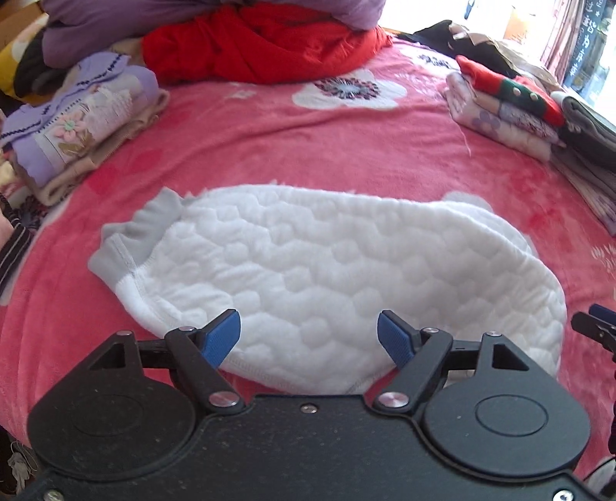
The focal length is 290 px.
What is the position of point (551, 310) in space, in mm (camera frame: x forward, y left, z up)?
(196, -231, -58)

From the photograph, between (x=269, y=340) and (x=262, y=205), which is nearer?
(x=269, y=340)

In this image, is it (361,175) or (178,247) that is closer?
(178,247)

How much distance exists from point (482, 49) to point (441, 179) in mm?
793

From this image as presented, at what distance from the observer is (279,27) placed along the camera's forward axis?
1.342 ft

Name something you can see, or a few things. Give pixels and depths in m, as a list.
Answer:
- pink flowered blanket (270,135): 0.349 m

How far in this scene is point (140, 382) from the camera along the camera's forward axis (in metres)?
0.060

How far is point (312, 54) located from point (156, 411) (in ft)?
1.776

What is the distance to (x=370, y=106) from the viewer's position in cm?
39.5

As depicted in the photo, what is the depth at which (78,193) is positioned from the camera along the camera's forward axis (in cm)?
26.7

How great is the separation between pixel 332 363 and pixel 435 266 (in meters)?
0.097

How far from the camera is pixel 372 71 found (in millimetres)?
532

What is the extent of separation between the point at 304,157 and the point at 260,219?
14.0 centimetres

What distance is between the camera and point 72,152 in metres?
0.248

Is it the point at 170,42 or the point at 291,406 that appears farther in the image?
the point at 170,42

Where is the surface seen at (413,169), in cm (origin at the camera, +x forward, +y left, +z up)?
(33.5, -13.1, 10.0)

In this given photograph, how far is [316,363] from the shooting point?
173 millimetres

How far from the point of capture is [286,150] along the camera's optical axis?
336 mm
